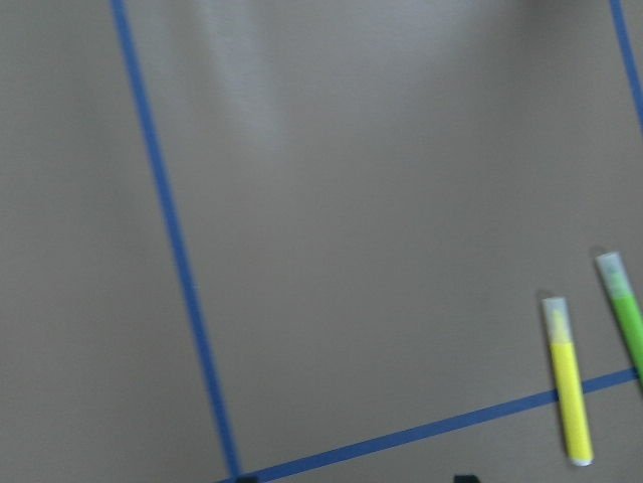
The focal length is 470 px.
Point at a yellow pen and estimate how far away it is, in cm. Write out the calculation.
Location: (555, 306)
Endpoints: (556, 383), (580, 379)
Size in pixels = √((580 − 556)² + (383 − 379)²) = 24 px
Physical size ≈ 1.8 cm
Distance = focal length × physical size / size in pixels = 470 × 1.8 / 24 = 35.2 cm
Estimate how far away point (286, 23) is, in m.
0.345
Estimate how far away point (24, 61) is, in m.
0.327
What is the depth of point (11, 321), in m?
0.326
